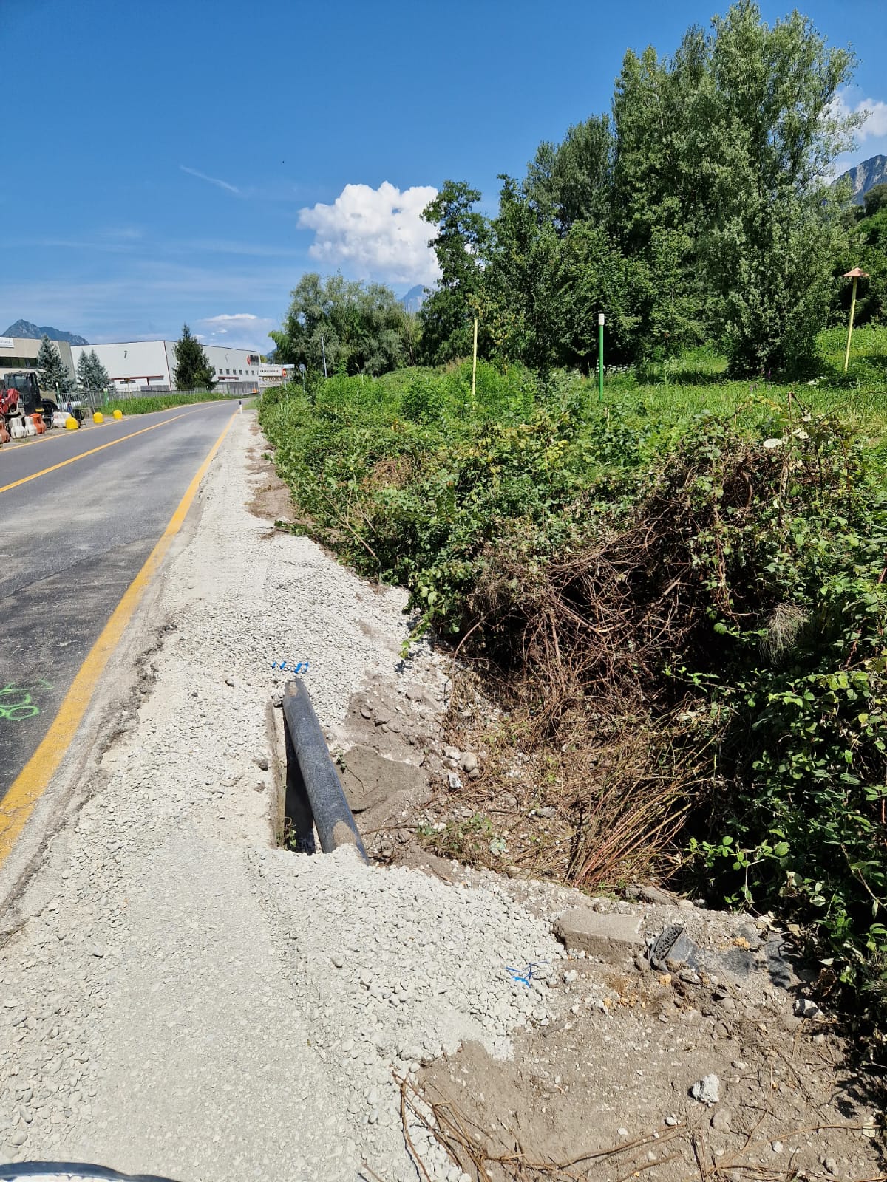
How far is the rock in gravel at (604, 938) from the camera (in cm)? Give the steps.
Edge pixels: (553, 929), (643, 942)
Real size ≈ 33.9 cm
Apparent size = √((643 − 553)² + (942 − 929)²) = 91 px
Focal length ≈ 690 px
Distance = focal length × real size / apparent size = 690 × 33.9 / 91 = 257.0 cm
